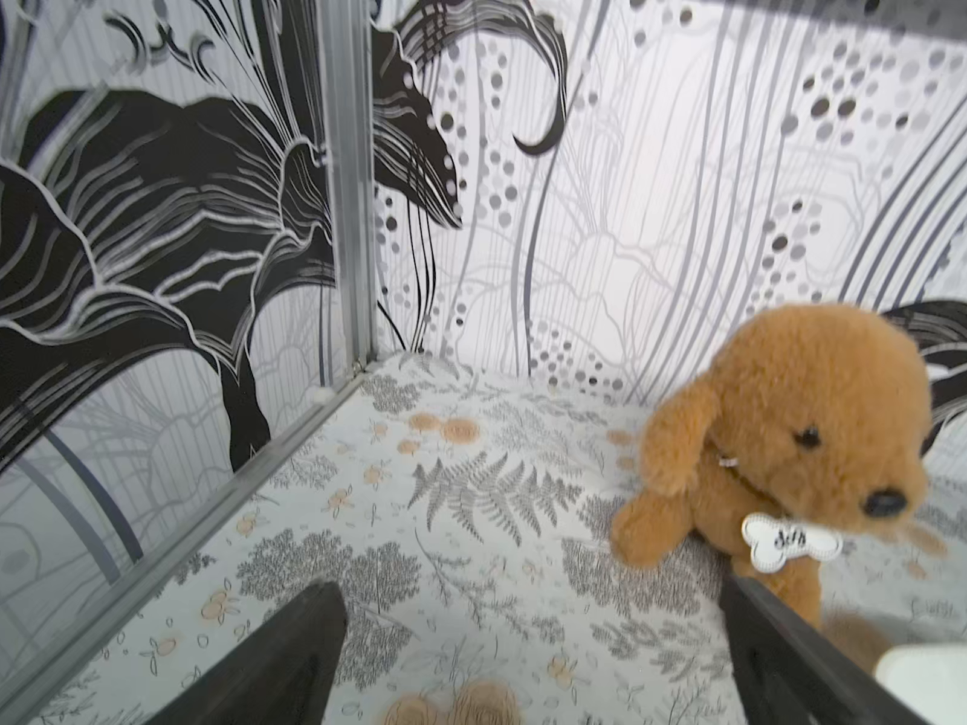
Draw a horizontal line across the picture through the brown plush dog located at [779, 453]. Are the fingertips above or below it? Below
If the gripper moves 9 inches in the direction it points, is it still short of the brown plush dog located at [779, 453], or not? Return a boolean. False
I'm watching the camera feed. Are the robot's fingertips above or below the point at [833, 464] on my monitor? Below
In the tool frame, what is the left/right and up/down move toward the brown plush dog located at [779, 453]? 14.7 centimeters to the right, 6.1 centimeters down
